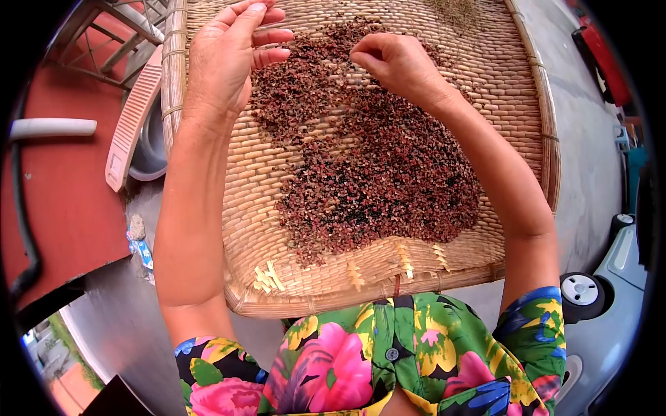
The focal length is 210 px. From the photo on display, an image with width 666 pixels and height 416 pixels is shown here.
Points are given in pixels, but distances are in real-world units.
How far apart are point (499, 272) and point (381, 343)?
0.211 meters

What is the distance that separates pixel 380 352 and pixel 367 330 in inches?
1.23

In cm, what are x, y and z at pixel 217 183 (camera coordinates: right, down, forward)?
(-9.6, -2.9, 16.8)

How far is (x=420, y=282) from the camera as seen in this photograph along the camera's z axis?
0.270 m

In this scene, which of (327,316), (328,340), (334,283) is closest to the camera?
(328,340)

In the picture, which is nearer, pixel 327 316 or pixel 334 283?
pixel 327 316

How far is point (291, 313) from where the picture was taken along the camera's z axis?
26.2 cm

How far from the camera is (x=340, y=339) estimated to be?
212 millimetres

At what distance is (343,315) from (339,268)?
0.105 m

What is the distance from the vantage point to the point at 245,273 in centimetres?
29.2

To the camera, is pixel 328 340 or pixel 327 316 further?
pixel 327 316

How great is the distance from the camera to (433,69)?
0.162m

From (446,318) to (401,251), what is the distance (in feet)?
0.433

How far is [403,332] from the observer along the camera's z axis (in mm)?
205

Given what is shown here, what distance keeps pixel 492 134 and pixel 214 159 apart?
26.2 cm

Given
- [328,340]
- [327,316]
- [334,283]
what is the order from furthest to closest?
[334,283] → [327,316] → [328,340]

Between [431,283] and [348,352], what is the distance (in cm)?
15.5

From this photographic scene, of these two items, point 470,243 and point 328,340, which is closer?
point 328,340

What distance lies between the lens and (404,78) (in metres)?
0.169

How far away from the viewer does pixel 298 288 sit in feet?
1.066

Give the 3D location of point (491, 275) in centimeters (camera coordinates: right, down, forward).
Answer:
(24.4, 8.8, 24.2)

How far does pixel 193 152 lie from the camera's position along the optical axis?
13.0 cm

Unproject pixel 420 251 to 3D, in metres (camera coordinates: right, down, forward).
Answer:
(0.147, 0.056, 0.317)
